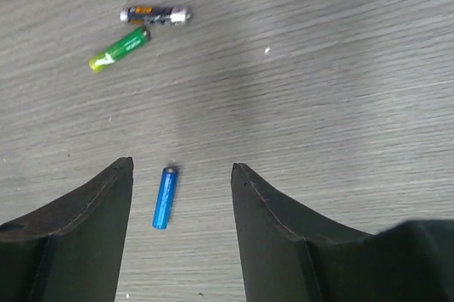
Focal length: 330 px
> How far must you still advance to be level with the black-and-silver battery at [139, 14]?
~9.7 cm
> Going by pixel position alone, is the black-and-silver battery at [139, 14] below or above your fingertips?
above
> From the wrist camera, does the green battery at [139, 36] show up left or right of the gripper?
left
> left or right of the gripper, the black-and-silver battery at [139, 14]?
left
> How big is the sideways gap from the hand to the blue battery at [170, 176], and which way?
0.8 cm to the left
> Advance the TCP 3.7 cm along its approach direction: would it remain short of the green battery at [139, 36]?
yes
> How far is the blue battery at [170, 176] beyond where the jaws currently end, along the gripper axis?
~3.3 cm
